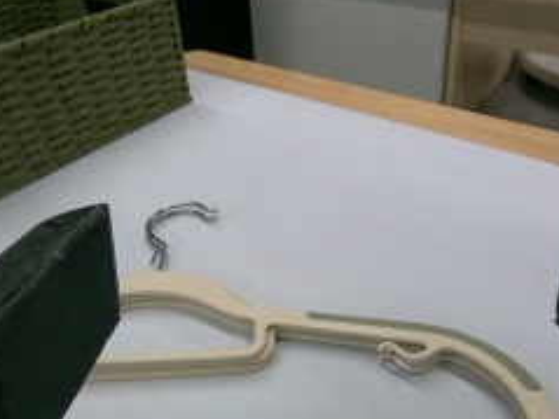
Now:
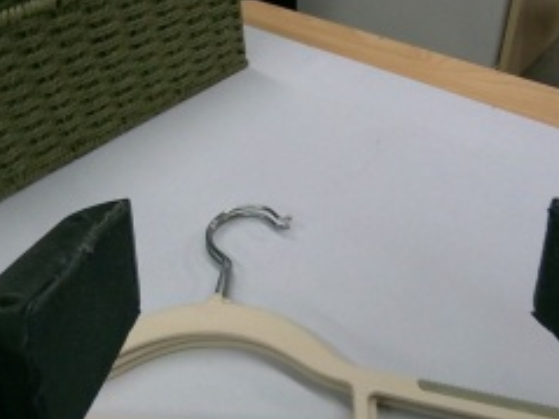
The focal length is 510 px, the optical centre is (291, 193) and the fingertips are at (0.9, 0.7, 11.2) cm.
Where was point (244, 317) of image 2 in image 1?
[171, 279]
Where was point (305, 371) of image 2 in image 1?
[219, 316]
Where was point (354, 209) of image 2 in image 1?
[273, 202]
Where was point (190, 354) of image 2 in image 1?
[130, 313]
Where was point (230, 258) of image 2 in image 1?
[165, 243]
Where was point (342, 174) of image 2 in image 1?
[265, 178]
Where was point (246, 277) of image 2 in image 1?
[179, 256]
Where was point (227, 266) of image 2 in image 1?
[162, 248]
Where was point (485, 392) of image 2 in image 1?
[359, 316]
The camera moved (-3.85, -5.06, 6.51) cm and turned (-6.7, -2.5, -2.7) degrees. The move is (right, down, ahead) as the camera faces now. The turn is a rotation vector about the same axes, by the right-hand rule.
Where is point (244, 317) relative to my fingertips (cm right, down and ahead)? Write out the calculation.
Match in image 1: (171, 279)
Lens distortion: small
Without the rotation = (171, 279) rotated by (6.7, 2.5, 2.7) degrees = (193, 213)
Shift in y = 213 - 317 = -104 px
Pixels from centre = 213 - 193 = 20 px
Depth = (focal length * move down - pixels from centre * move ahead) / shift = (510 * (-5.06) - 20 * 6.51) / (-104) = (-2580.6 - 130.2) / (-104) = -2710.8 / (-104) = 26.1 cm
Right of the camera = (x - centre x) * depth / focal length = (244 - 291) * 26.1 / 510 = -2.4 cm
Down from the camera = (y - centre y) * depth / focal length = (317 - 193) * 26.1 / 510 = 6.3 cm
From the fingertips = (right, down, depth) - fingertips = (-2.4, 6.3, 26.1) - (0.9, 0.7, 11.2) = (-3.3, 5.6, 14.9) cm
Would the fingertips close on that exact spot? no
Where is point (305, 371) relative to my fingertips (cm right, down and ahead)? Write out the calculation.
Match in image 1: (219, 316)
Lens distortion: small
Without the rotation = (219, 316) rotated by (6.7, 2.5, 2.7) degrees = (239, 251)
Shift in y = 251 - 371 = -120 px
Pixels from centre = 251 - 193 = 58 px
Depth = (focal length * move down - pixels from centre * move ahead) / shift = (510 * (-5.06) - 58 * 6.51) / (-120) = (-2580.6 - 377.58) / (-120) = -2958.18 / (-120) = 24.7 cm
Right of the camera = (x - centre x) * depth / focal length = (305 - 291) * 24.7 / 510 = 0.7 cm
Down from the camera = (y - centre y) * depth / focal length = (371 - 193) * 24.7 / 510 = 8.6 cm
From the fingertips = (right, down, depth) - fingertips = (0.7, 8.6, 24.7) - (0.9, 0.7, 11.2) = (-0.2, 7.9, 13.5) cm
Would the fingertips close on that exact spot? no
